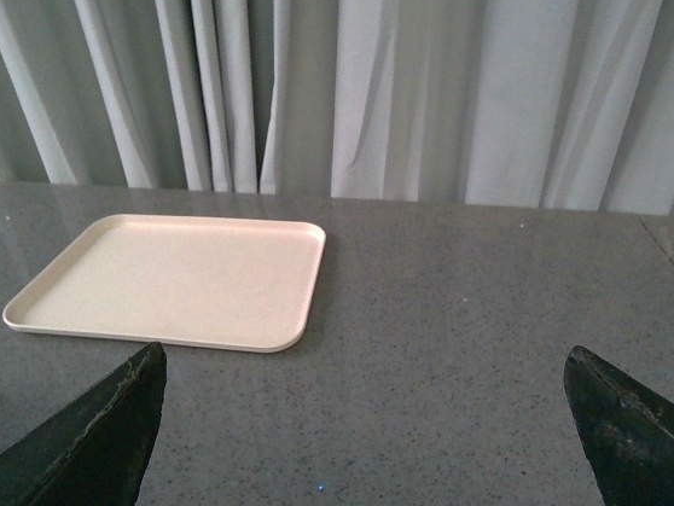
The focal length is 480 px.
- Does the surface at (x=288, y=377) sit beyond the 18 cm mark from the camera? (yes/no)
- yes
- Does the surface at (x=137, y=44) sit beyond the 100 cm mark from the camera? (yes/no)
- no
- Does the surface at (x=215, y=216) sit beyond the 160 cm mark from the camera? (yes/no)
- no
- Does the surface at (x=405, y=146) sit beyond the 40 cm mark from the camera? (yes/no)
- yes
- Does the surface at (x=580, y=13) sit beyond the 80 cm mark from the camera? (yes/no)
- no
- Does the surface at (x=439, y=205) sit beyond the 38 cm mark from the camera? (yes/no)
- yes
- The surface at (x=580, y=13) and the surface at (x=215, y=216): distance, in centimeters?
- About 49.9 cm apart.
